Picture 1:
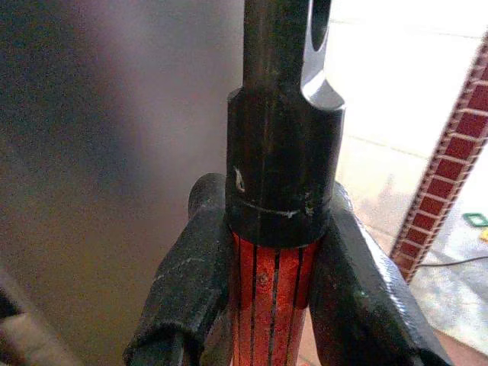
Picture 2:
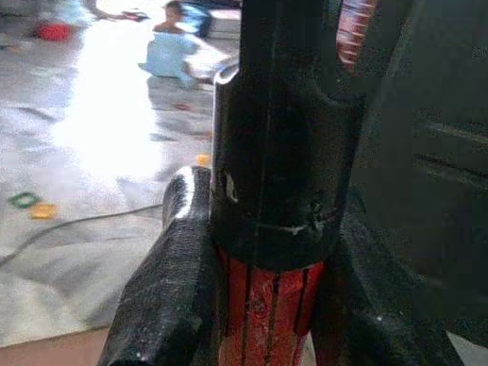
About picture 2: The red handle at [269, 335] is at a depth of 7.6 centimetres.
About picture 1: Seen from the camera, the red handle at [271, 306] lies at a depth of 7.7 centimetres.
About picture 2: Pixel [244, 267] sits 6.7 centimetres from the camera.
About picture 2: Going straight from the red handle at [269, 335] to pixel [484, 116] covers 93.2 centimetres.
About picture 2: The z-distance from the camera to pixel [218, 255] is 6.7 centimetres.
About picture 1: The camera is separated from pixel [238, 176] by 6.3 centimetres.
